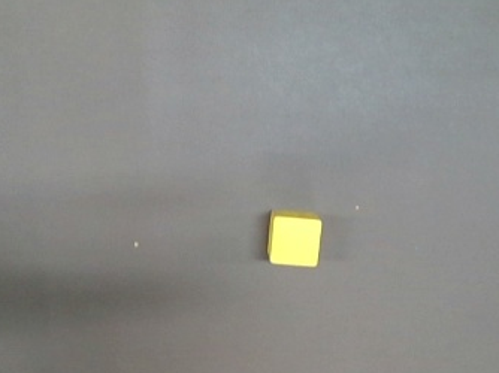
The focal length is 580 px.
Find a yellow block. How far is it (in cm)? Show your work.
Location: (295, 240)
Endpoints: (292, 266), (296, 211)
Size in the image = sqrt((296 - 292)**2 + (266 - 211)**2) = 55 px
True size ~ 5.7 cm
Distance from the camera = focal length * true size / size in the image = 580 * 5.7 / 55 = 60.1 cm
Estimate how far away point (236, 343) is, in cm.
67.7
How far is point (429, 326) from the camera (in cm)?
66.6
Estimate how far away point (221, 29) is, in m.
0.590
